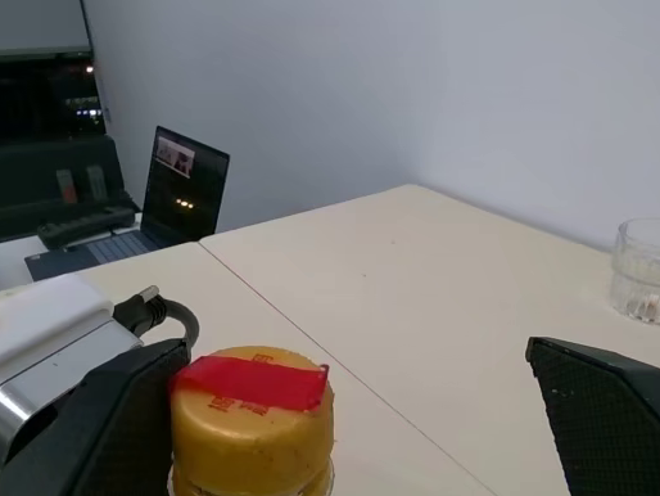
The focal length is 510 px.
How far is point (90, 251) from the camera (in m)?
0.958
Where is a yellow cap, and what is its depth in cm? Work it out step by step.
Position in the image: (253, 467)
Opposite edges: (175, 461), (329, 461)
Span in pixels = 329 - 175 = 154 px
Physical span ≈ 2.6 cm
Distance from the camera = focal length · physical span / span in pixels = 510 · 2.6 / 154 = 8.6 cm
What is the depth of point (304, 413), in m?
0.083
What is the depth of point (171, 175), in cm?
92.0
